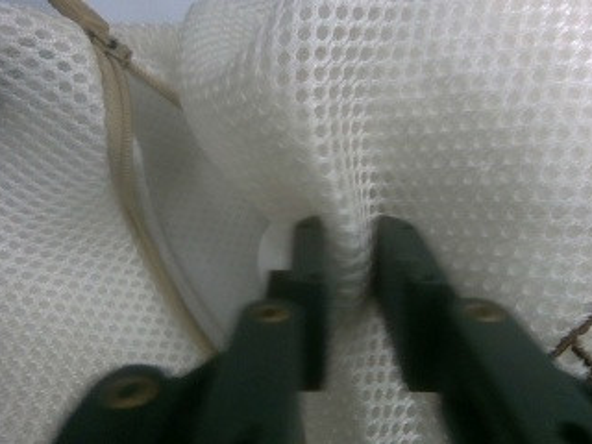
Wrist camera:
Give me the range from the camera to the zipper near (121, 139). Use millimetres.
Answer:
132 millimetres
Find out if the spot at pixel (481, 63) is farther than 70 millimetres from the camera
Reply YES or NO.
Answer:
YES
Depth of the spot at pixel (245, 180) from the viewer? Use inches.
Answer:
4.5 inches
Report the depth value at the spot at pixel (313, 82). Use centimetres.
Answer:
9.0 centimetres
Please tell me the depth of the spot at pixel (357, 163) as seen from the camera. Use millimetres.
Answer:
99 millimetres
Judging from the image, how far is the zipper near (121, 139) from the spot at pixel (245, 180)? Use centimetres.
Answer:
4.9 centimetres
